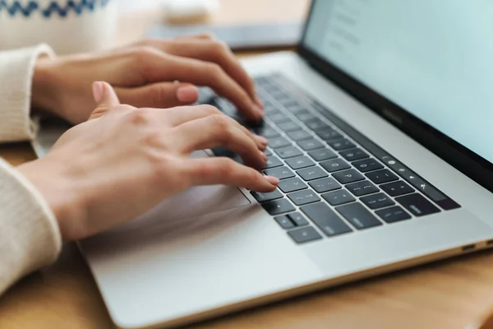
Question: how far away is the keyboard key @ 325,219 from the laptop keyboard @ 329,170
No need to be exact. Answer in a sentence.
Answer: In the real scene, the laptop keyboard @ 329,170 and the keyboard key @ 325,219 are separated by 7 cm, point to point.

